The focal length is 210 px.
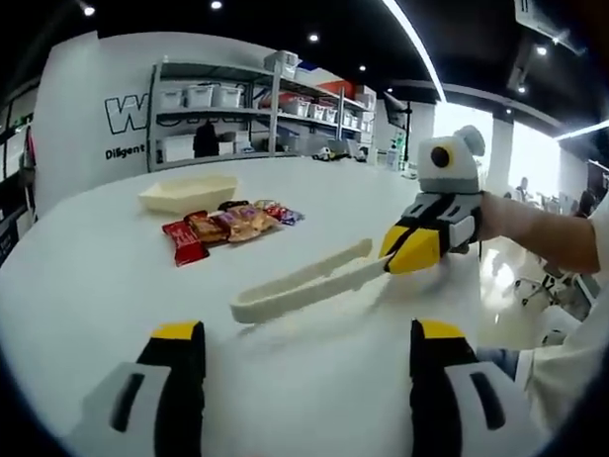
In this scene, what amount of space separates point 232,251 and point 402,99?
19.735 feet

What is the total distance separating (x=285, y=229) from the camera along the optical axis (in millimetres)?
266

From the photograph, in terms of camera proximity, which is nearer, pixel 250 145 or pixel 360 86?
pixel 250 145

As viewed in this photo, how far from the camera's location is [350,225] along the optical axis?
0.298m

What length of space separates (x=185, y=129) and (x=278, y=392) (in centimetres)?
279.7

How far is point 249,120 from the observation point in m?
2.639

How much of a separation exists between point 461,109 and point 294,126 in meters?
4.265

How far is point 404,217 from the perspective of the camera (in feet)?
0.616

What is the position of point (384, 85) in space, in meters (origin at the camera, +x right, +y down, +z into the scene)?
(2.062, -3.739, 4.217)

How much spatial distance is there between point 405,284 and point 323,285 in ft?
0.325

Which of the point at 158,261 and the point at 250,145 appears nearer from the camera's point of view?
the point at 158,261

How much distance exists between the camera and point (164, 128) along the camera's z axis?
1.863 metres

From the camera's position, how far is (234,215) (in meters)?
0.253

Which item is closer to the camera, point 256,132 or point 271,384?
point 271,384

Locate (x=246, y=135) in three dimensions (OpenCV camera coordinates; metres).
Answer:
(-0.741, -1.199, 2.416)

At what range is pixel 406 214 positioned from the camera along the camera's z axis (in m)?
0.193

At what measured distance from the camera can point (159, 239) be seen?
216 mm

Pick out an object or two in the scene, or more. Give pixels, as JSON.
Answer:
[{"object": "shallow cream container", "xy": [188, 192]}, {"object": "white table", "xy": [104, 281]}, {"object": "bare forearm", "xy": [539, 231]}]
